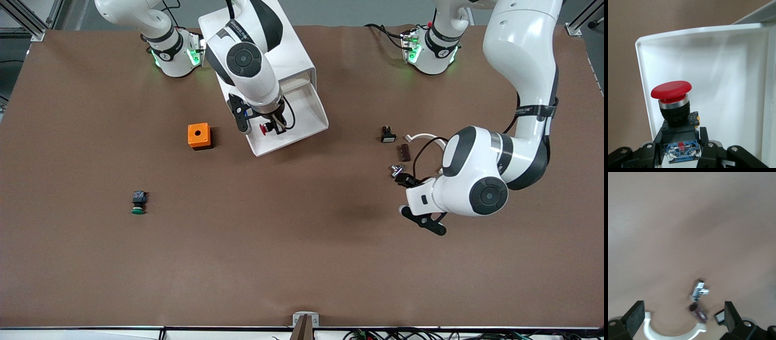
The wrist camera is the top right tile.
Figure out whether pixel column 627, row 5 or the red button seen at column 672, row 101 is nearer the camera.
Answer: the red button seen at column 672, row 101
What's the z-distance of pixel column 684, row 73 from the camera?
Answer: about 20 centimeters
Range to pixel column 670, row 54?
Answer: about 19 centimeters
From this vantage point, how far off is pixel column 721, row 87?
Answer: about 21 centimeters
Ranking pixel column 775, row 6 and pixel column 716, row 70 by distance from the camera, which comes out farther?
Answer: pixel column 716, row 70
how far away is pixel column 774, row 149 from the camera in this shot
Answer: about 20 centimeters
